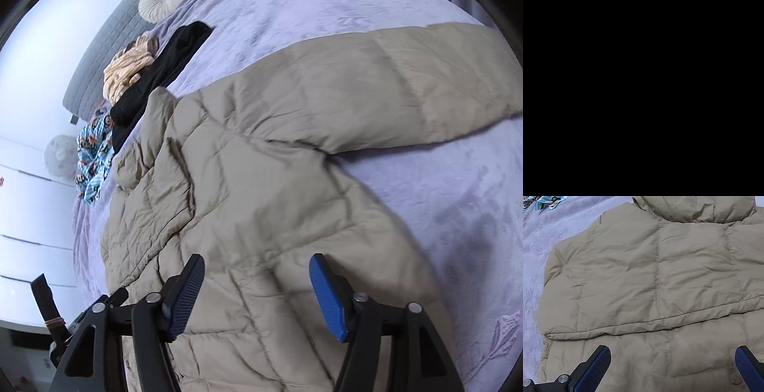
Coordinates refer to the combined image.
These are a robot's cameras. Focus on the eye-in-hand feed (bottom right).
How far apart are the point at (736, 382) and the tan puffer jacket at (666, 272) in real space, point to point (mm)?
145 mm
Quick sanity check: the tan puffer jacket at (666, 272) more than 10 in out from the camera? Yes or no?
No
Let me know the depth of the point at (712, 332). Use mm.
143 mm
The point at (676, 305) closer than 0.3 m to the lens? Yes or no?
Yes
